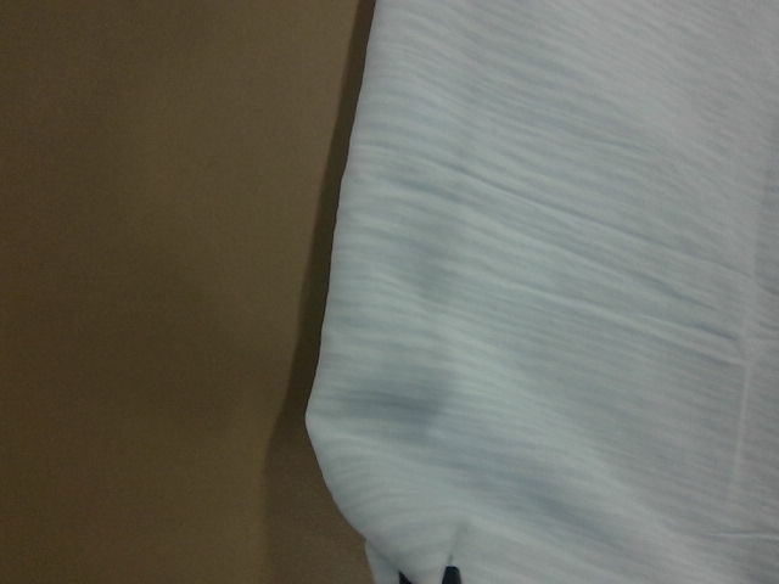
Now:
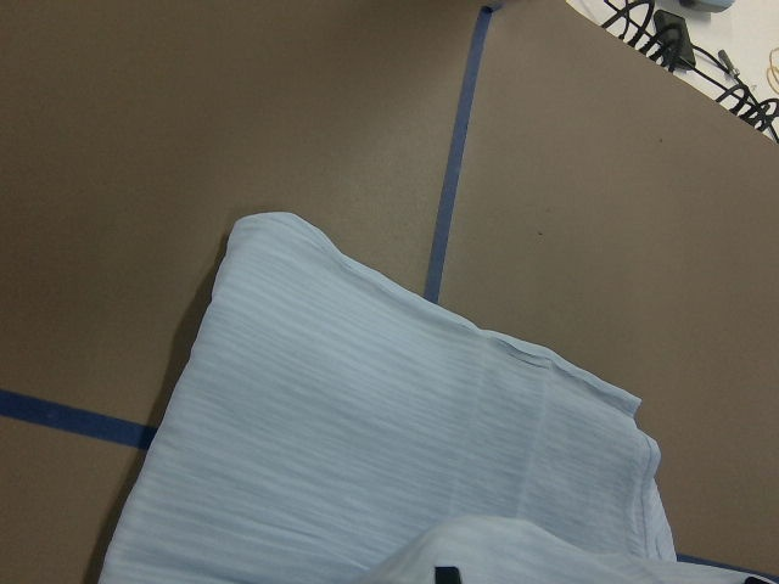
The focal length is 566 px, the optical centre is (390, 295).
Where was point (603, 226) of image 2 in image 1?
out of view
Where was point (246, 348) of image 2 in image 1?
out of view
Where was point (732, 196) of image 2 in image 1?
out of view
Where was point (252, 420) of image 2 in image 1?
out of view
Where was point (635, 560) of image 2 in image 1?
out of view
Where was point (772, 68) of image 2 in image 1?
out of view
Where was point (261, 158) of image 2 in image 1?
out of view
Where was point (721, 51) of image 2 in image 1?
out of view
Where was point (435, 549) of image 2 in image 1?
out of view
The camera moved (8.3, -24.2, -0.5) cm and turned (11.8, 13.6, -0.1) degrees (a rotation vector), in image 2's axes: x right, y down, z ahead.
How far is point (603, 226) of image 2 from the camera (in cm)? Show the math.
Same point in image 1: out of view, so can't triangulate
Estimated depth ≈ 41.5 cm
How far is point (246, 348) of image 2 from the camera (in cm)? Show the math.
Same point in image 1: out of view, so can't triangulate
Estimated depth ≈ 27.5 cm
